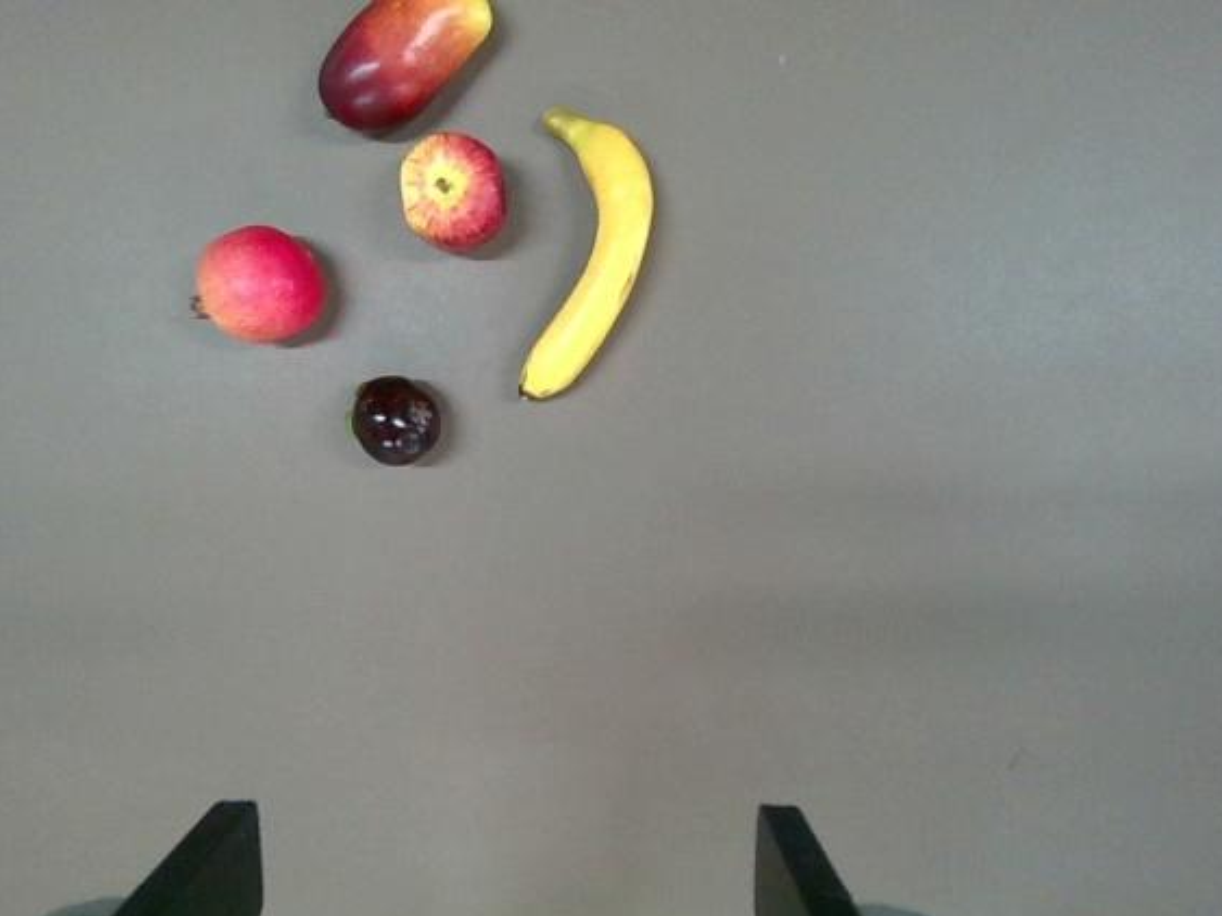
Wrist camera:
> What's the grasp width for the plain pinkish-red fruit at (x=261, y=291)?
8 cm or so.
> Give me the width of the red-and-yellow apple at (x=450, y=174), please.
I'd estimate 6 cm.
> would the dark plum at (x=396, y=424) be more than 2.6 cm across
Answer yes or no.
Yes.
